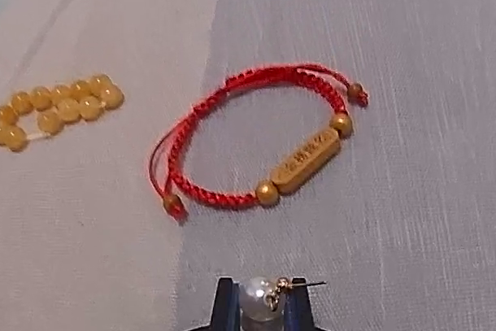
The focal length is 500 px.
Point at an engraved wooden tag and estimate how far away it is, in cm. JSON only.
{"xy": [314, 154], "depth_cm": 16.7}
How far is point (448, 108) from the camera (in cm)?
17.8
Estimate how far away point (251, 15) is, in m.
0.225
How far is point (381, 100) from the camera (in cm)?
18.4
